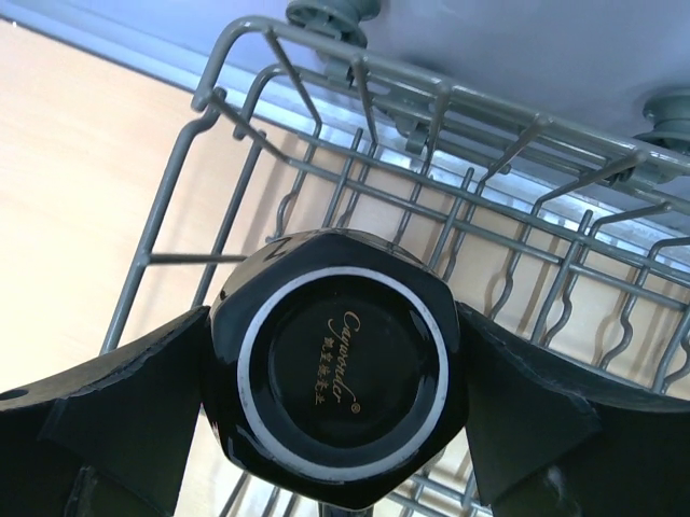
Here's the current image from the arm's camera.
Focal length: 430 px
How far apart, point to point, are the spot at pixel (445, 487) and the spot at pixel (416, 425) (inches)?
5.4 inches
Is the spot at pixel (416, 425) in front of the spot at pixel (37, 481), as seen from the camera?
No
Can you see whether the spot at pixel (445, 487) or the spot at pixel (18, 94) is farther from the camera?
The spot at pixel (18, 94)
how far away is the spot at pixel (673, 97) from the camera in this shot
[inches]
5.0 inches
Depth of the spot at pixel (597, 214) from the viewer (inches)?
7.9 inches
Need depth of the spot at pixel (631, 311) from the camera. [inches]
8.1 inches
